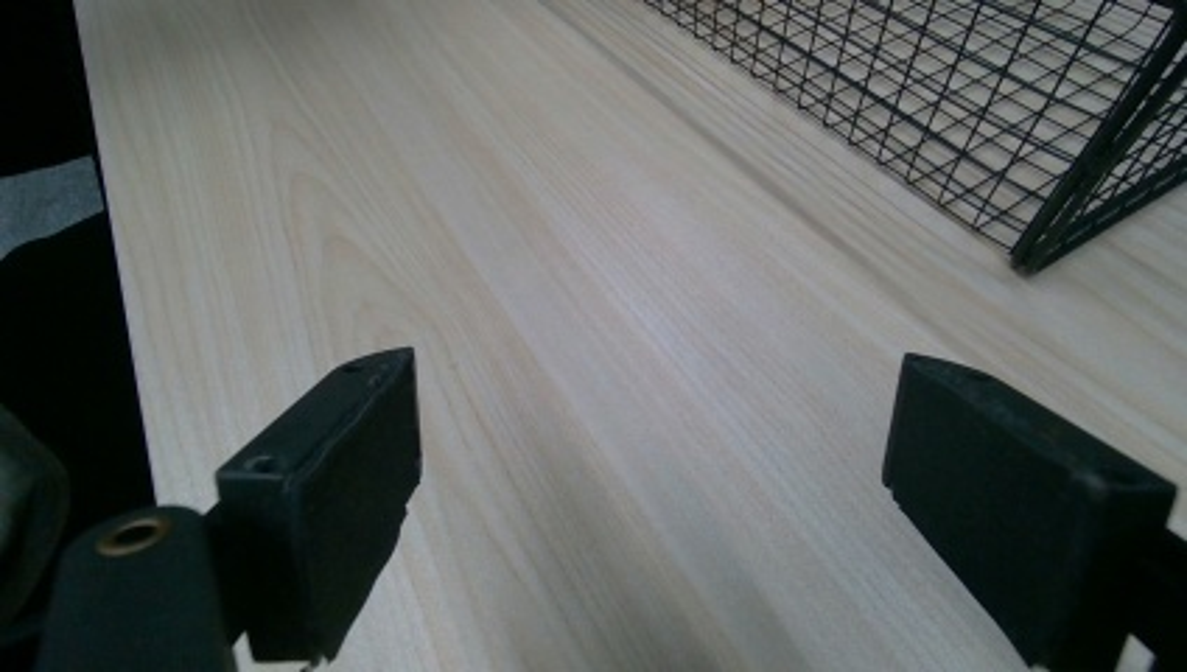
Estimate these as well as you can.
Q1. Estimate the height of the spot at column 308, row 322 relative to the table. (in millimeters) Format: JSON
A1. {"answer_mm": 0}

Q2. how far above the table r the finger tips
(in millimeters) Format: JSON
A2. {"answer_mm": 52}

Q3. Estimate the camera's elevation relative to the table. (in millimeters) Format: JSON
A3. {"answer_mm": 149}

